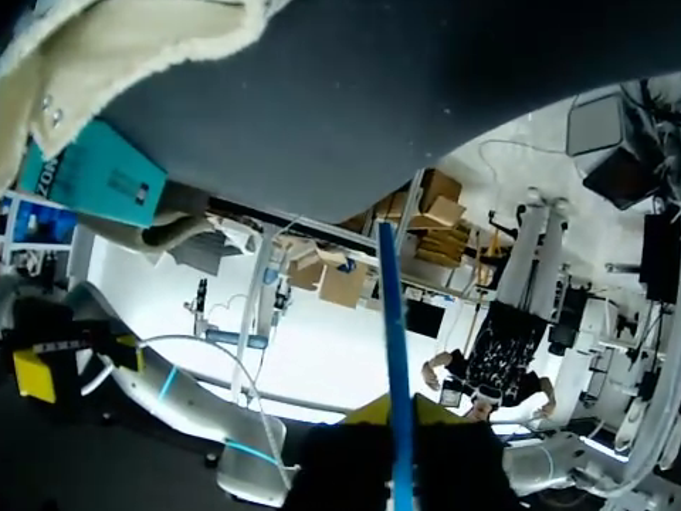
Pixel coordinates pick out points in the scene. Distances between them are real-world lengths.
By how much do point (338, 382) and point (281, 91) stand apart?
336.1 centimetres

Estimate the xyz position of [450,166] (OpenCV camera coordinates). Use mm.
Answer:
(673, -574, 1735)

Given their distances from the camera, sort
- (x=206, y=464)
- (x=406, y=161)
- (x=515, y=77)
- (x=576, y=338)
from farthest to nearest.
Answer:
(x=576, y=338)
(x=206, y=464)
(x=406, y=161)
(x=515, y=77)

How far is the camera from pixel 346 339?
3.182 meters

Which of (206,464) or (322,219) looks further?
(206,464)

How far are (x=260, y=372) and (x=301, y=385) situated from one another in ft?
1.601

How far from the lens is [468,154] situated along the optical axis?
148.6cm

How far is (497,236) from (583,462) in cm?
248.5

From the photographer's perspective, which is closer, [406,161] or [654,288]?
[406,161]

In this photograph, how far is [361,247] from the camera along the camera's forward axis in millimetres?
1412

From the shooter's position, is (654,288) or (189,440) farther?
(189,440)

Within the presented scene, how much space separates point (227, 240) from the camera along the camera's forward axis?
2884 millimetres

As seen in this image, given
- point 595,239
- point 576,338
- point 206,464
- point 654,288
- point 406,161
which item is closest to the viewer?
point 406,161

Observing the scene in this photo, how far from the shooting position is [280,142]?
1.027ft

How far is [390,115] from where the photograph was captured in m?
0.197

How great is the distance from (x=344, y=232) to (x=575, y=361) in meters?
4.215

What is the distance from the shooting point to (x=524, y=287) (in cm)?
153.2

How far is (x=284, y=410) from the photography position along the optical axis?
308.5 cm

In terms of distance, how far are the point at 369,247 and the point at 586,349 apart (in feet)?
12.438

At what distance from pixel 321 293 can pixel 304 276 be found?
0.156m

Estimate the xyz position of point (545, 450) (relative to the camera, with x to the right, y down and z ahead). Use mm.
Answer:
(448, 447, 448)

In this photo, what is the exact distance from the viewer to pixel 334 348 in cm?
316.1

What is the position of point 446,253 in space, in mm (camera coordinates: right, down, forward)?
(1072, -29, 2903)
